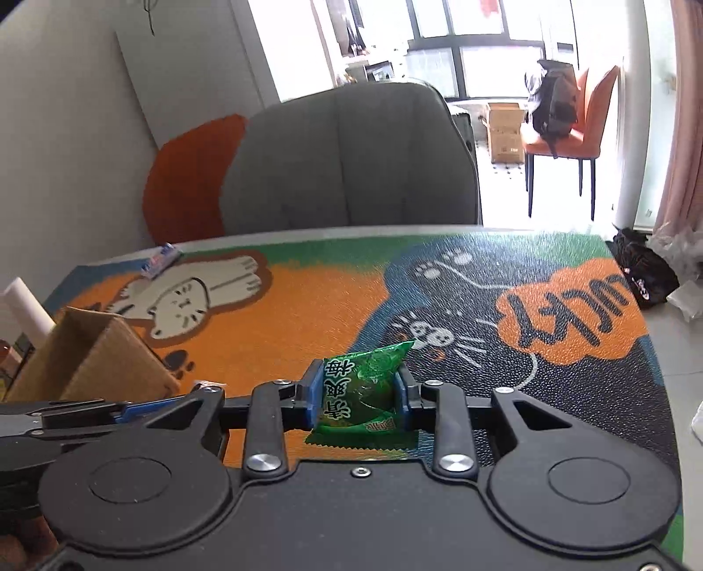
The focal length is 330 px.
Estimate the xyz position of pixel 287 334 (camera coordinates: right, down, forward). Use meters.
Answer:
(-0.069, 0.041, 0.298)

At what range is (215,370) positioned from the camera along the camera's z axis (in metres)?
0.282

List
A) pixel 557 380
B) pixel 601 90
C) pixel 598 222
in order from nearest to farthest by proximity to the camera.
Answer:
1. pixel 557 380
2. pixel 601 90
3. pixel 598 222

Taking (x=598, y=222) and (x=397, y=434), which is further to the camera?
(x=598, y=222)

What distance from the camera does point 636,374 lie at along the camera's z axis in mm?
179

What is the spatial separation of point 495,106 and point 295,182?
6.734ft

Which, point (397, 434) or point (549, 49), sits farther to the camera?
point (549, 49)

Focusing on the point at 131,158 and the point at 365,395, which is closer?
the point at 365,395

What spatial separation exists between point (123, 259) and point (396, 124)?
0.607 meters

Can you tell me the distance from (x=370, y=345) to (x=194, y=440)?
0.697ft

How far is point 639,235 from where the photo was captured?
119.7 cm

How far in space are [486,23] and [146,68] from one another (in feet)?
8.525

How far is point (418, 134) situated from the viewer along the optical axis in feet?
1.530

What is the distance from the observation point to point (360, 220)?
1.935 feet

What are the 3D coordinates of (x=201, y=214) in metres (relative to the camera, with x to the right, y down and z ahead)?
(-0.463, -0.219, 0.850)

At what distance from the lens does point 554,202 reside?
1.633m

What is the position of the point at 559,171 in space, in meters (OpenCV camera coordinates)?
(1.360, -0.812, 1.843)

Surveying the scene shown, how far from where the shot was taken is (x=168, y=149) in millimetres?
795

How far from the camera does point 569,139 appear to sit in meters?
1.236

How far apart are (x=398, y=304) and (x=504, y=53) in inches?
114.82

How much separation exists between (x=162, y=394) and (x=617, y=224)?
1909 mm

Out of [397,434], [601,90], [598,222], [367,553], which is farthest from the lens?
[598,222]

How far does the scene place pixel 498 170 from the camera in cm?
205.3
